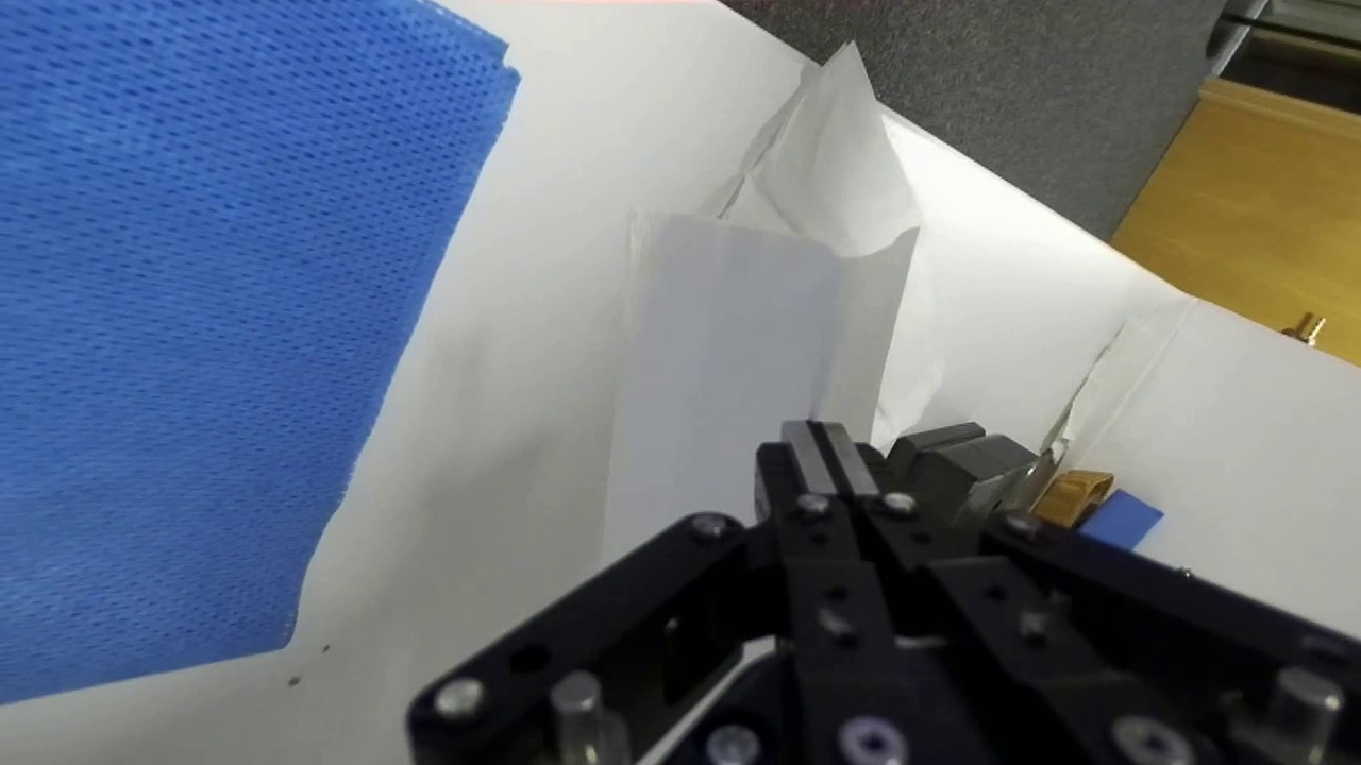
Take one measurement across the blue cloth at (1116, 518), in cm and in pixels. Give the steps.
Real span ≈ 9.2 cm
Opposite edges: (1100, 504), (1140, 539)
Apparent span = √((1140 − 1100)² + (539 − 504)²) = 53 px
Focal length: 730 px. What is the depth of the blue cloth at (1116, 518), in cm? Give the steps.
Depth = focal length × real span / apparent span = 730 × 9.2 / 53 = 126.7 cm
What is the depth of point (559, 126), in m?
0.253
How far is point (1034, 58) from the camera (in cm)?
218.4
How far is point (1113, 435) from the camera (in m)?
1.354
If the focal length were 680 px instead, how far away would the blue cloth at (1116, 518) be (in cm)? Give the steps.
Depth = focal length × real span / apparent span = 680 × 9.2 / 53 = 118.0 cm
